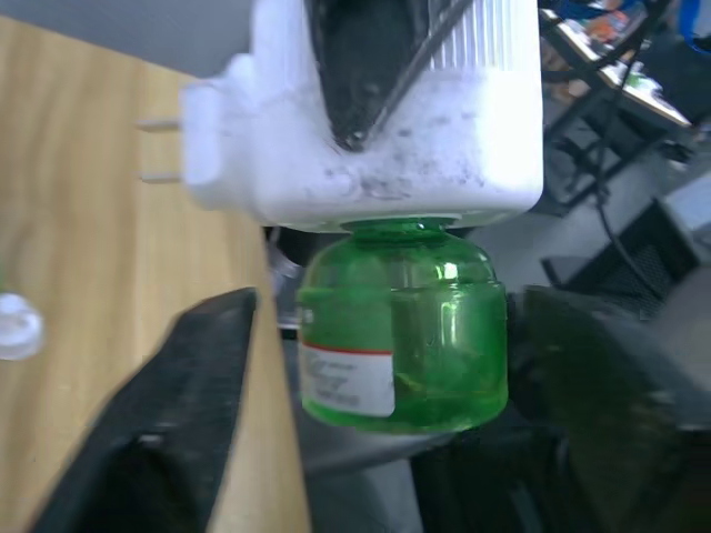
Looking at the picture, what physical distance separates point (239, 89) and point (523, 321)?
68 mm

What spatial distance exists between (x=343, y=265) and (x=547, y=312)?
0.040 metres

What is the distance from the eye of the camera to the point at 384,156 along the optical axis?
68mm

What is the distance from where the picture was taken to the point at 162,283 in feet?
1.057

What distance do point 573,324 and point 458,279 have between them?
22mm

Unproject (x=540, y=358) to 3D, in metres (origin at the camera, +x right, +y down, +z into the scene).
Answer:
(0.034, 0.018, 0.080)

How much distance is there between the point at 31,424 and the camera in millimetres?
236

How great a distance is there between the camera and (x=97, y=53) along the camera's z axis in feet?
1.442

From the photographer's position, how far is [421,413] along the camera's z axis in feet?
0.266

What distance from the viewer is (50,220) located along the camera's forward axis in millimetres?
311

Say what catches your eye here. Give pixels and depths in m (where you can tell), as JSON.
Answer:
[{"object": "small clear cap", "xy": [17, 324]}, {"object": "green liquid bottle", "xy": [402, 334], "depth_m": 0.078}]

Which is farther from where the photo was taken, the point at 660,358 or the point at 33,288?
the point at 33,288

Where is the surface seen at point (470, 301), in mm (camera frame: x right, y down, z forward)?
(21, 7, 79)

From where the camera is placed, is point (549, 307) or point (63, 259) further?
point (63, 259)

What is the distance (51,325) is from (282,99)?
0.273m

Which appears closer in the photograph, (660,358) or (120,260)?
(660,358)

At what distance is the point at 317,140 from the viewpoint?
2.68 inches

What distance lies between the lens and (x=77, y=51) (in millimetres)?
428
